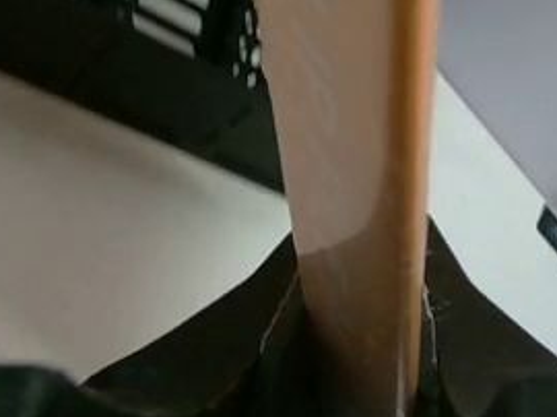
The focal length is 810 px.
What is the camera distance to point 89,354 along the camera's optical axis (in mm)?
443

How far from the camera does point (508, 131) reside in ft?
2.273

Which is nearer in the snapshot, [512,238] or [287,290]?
[287,290]

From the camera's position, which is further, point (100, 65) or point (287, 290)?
point (100, 65)

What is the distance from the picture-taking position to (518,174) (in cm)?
69.8

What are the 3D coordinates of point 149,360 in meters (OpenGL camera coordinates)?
(-0.012, -0.015, -0.085)

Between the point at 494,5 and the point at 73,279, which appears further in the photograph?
the point at 494,5

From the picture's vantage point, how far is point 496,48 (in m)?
0.647

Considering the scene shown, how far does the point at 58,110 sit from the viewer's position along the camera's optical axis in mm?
475

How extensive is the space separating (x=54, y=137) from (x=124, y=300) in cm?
9.8

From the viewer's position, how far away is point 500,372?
77 millimetres

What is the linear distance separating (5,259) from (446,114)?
378mm

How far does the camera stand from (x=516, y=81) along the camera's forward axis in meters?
0.657

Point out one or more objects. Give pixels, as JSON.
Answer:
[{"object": "orange folder", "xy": [345, 110]}]

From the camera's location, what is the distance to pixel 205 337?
0.092 m

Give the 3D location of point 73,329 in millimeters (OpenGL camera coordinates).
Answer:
(-103, -61, -443)

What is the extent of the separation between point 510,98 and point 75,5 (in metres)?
0.401
